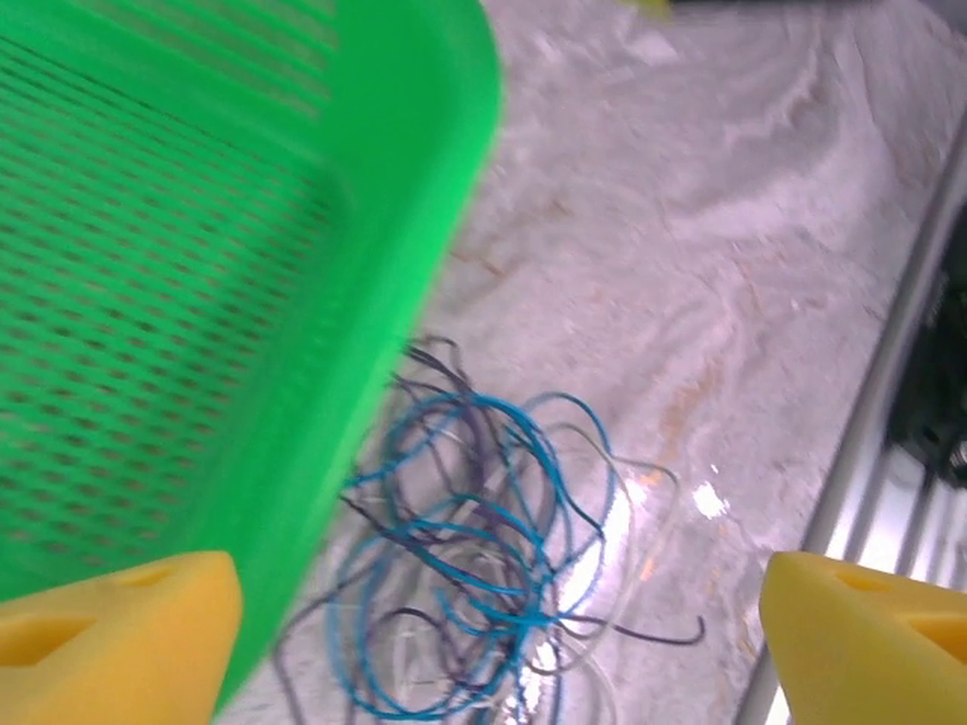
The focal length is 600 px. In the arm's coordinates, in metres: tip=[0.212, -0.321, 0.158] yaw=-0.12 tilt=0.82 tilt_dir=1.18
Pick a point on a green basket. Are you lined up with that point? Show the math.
Green basket: pixel (236, 177)
Going straight down, the gripper lands at: (394, 574)
Gap right in the picture ≈ -0.076 m
Gap up in the picture ≈ 0.156 m
Picture right, in the arm's axes = (cos(yaw), sin(yaw)) = (cos(-0.12), sin(-0.12)) = (0.993, -0.120)
Picture up, in the arm's axes = (-sin(yaw), cos(yaw)) = (0.120, 0.993)
Move = gap right * picture right + gap up * picture up = -0.076 * (0.993, -0.120) + 0.156 * (0.120, 0.993) = (-0.057, 0.164) m
Target = tip + move = (0.212, -0.321) + (-0.057, 0.164) = (0.155, -0.157) m
Distance to move = sqrt((-0.057)^2 + 0.164^2) = 0.174 m
Lined up (within 0.02 m)? 0.174 >= 0.02, so no
